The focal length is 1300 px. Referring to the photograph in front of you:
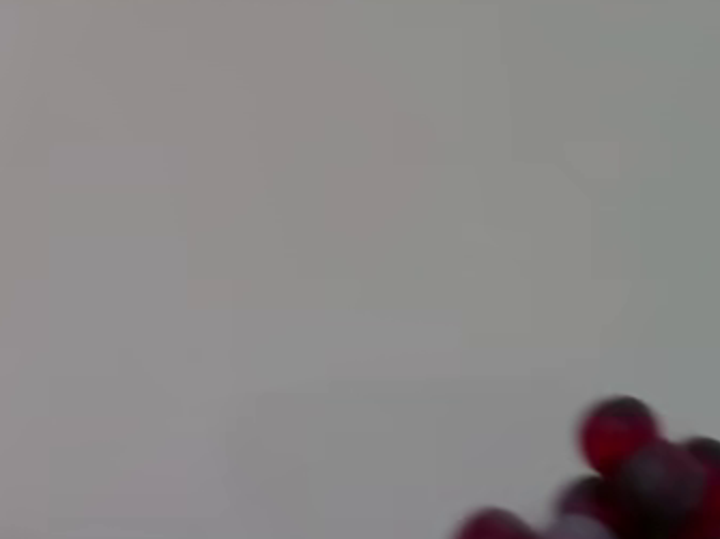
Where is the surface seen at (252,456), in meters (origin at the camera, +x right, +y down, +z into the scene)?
(-0.030, 0.054, 0.378)

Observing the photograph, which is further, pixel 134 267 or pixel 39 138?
pixel 39 138

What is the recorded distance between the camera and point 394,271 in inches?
16.38

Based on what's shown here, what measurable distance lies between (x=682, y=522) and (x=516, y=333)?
0.12m

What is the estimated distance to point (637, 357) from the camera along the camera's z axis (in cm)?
36.4

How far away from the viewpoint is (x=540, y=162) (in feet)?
1.42

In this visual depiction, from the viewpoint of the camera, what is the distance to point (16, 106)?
21.19 inches

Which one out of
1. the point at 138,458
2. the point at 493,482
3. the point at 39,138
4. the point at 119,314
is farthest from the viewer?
the point at 39,138

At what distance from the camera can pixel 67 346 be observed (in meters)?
0.43

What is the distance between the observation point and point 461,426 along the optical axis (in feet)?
1.20

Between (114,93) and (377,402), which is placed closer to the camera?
(377,402)

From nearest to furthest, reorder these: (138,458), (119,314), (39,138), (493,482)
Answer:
(493,482) → (138,458) → (119,314) → (39,138)

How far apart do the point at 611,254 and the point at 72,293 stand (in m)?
0.18

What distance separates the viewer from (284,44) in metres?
0.52

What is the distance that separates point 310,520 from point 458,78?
190mm

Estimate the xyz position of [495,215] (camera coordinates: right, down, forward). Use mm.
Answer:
(44, -18, 422)

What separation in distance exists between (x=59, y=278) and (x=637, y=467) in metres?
0.25

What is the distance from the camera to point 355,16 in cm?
52.0

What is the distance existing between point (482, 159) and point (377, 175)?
3.7 centimetres

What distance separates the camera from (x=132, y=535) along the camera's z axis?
37.1cm

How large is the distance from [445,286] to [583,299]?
4.5cm

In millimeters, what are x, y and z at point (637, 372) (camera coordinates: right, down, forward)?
(78, 29, 360)
